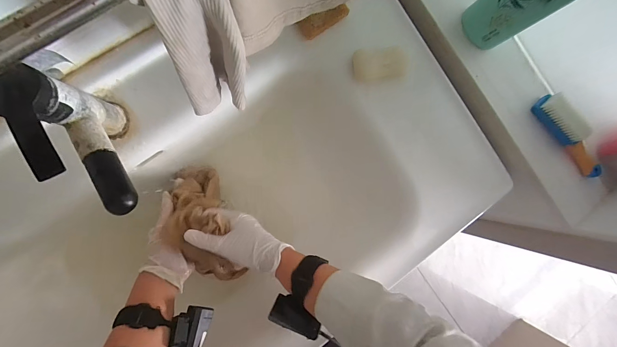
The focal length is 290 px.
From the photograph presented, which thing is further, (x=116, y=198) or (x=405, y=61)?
(x=405, y=61)

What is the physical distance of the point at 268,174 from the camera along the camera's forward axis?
1.809 ft

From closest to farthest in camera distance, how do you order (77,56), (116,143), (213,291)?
(77,56)
(116,143)
(213,291)

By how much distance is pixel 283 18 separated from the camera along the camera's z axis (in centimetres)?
27.5

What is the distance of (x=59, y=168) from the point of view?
226 millimetres

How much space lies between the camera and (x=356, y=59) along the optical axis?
1.406 ft

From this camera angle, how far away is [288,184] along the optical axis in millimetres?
554

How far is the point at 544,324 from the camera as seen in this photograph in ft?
4.68

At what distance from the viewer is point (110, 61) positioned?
1.211 ft

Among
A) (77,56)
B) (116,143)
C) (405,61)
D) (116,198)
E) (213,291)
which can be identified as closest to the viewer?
(116,198)

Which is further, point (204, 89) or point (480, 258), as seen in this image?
point (480, 258)

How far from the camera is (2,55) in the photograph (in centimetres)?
14.9

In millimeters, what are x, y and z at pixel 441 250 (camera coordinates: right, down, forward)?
(613, 354, 1330)

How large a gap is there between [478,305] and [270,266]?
1461 mm

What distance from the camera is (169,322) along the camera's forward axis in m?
0.35

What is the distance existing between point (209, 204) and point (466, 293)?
143.6 centimetres

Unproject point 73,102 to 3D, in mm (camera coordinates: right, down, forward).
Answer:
(-221, -67, 272)

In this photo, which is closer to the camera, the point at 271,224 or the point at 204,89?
the point at 204,89

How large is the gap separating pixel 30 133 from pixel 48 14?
0.389 ft

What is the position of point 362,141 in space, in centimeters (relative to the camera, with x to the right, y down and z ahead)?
(9.5, -5.6, 50.6)

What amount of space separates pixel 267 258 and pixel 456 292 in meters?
1.34

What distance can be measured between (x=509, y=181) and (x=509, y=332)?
1.29 meters

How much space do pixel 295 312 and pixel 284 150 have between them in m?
0.29
